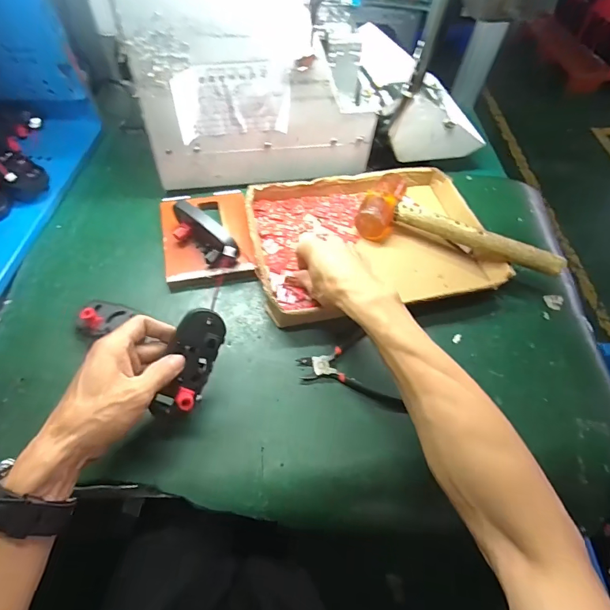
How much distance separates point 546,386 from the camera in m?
0.479

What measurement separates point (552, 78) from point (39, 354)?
9.144 ft

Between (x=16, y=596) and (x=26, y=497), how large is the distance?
0.074m

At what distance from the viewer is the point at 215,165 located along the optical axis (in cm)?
59.2

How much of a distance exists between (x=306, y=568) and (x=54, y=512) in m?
0.326

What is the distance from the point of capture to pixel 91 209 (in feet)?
1.942

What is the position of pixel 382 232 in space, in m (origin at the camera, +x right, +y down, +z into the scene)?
(0.110, -0.103, 0.568)

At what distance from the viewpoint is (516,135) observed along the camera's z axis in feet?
6.659

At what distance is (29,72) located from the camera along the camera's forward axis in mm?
574

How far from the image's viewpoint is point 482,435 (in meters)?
0.323

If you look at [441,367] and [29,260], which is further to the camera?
[29,260]

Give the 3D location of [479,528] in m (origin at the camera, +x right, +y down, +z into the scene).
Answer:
(0.139, 0.178, 0.319)

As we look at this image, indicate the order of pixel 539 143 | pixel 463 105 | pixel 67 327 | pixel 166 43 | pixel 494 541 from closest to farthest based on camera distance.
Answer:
pixel 494 541 → pixel 166 43 → pixel 67 327 → pixel 463 105 → pixel 539 143

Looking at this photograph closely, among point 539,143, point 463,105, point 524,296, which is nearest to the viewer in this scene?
point 524,296

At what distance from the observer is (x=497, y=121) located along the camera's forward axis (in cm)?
208.5

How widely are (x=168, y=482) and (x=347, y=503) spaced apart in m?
0.181

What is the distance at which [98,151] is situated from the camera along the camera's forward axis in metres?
0.659

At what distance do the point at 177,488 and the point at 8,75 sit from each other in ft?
2.034

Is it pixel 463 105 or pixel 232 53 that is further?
pixel 463 105

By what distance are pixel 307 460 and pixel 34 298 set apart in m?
0.401

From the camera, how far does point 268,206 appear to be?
0.591 metres

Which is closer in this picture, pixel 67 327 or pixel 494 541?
pixel 494 541

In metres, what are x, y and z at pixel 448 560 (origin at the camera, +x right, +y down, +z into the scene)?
(0.195, 0.347, 0.543)
